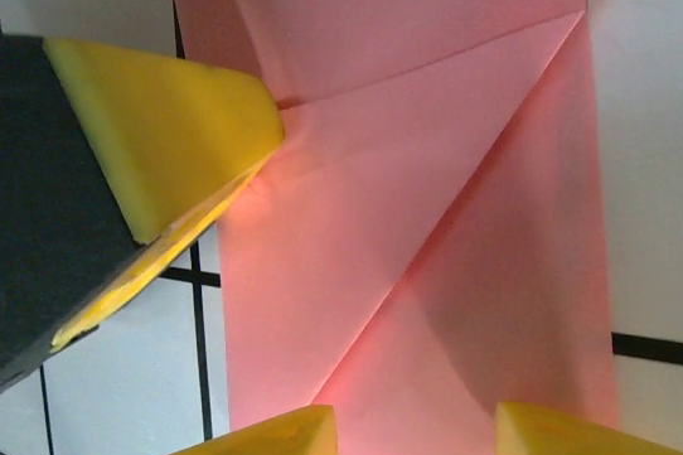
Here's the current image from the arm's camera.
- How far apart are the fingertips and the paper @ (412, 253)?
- The gap between the jaw tips and the paper @ (412, 253) is about 3.4 cm.
